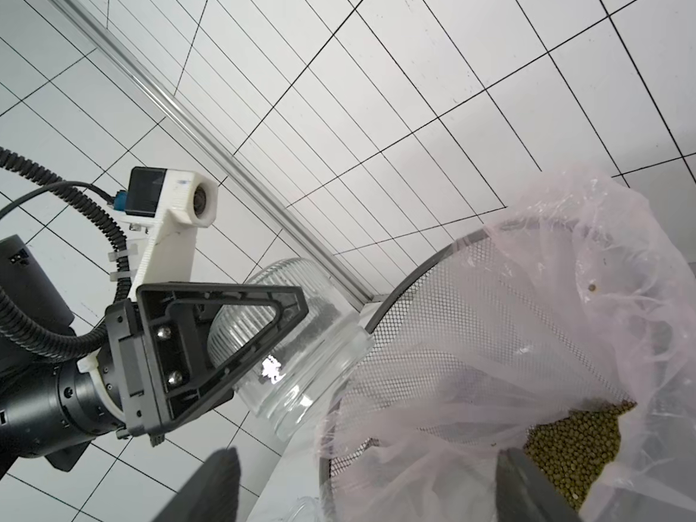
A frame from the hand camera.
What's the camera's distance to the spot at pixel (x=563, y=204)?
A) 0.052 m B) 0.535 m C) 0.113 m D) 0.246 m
D)
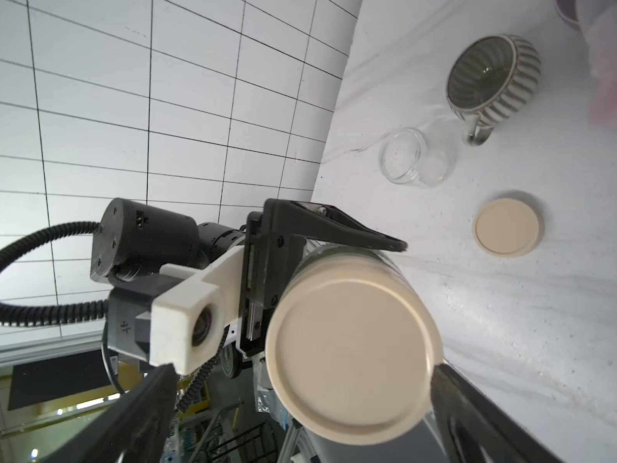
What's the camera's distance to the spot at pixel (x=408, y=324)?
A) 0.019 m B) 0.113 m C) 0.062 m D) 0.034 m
B)
